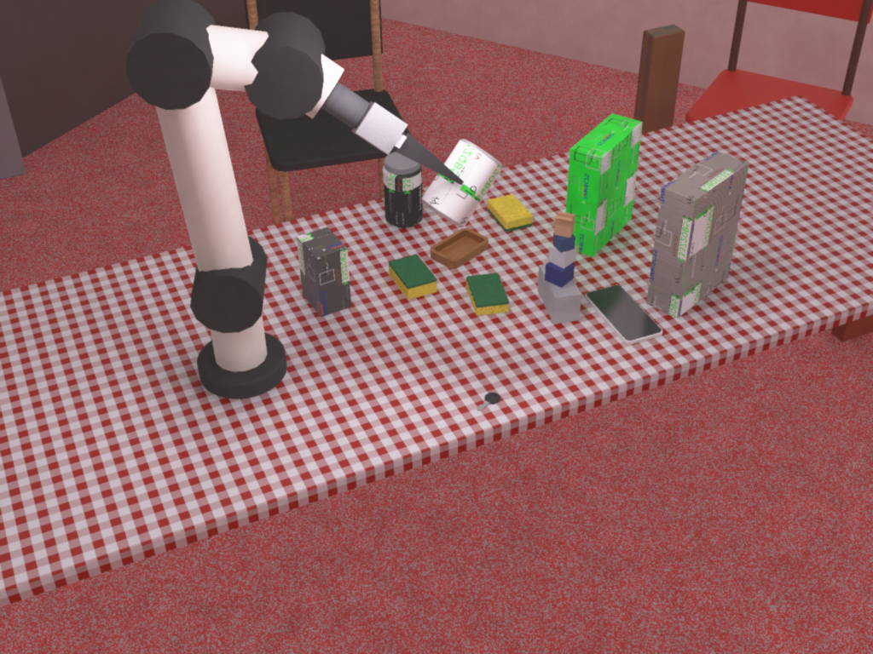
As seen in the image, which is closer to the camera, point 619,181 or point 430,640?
point 619,181

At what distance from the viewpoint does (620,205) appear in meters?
2.075

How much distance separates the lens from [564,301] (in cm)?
186.7

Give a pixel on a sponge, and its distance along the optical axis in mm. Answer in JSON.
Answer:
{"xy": [487, 294], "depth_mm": 1921}

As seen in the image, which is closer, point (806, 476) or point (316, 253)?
point (316, 253)

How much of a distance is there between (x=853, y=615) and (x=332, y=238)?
5.044ft

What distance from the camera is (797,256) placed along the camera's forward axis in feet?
6.704

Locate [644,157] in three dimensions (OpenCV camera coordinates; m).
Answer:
(0.439, -0.358, 2.341)

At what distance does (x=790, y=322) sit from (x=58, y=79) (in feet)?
10.858

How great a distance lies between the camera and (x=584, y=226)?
202.2cm

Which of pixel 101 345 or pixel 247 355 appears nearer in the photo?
pixel 247 355

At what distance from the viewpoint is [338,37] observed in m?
3.511

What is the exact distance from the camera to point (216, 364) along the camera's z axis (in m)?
1.761

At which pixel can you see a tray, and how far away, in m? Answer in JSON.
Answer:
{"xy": [459, 248], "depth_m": 2.072}

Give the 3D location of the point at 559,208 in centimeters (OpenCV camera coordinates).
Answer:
(24.2, -23.4, 218.5)

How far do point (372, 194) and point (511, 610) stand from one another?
1.890 meters

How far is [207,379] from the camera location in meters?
1.741

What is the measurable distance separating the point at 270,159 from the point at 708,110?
1382 millimetres

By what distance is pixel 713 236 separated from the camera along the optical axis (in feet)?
6.117
